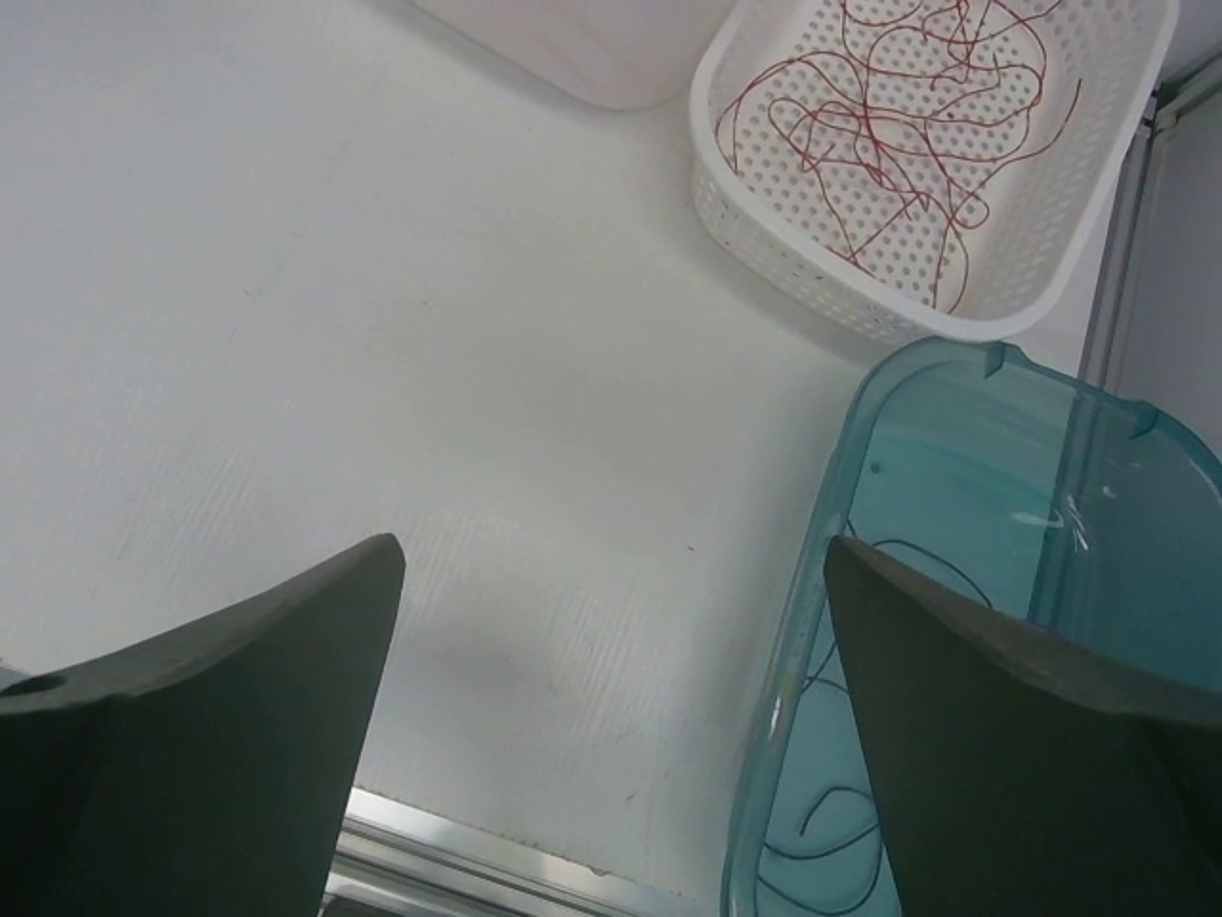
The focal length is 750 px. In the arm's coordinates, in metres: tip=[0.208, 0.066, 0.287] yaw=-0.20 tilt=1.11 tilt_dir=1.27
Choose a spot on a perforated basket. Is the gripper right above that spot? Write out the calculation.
Perforated basket: pixel (766, 211)
Going straight down, the gripper lands at: (517, 606)
Gap right in the image ≈ 0.118 m
Gap up in the image ≈ 0.199 m
Image right, in the arm's axes = (cos(yaw), sin(yaw)) = (cos(-0.20), sin(-0.20)) = (0.980, -0.199)
Image up, in the arm's axes = (-sin(yaw), cos(yaw)) = (0.199, 0.980)
Move = gap right × image right + gap up × image up = 0.118 × (0.980, -0.199) + 0.199 × (0.199, 0.980) = (0.155, 0.172) m
Target = tip + move = (0.208, 0.066) + (0.155, 0.172) = (0.363, 0.238) m
Length of the move = √(0.155² + 0.172²) = 0.232 m
Lined up (within 0.02 m)? 0.232 ≥ 0.02, so no
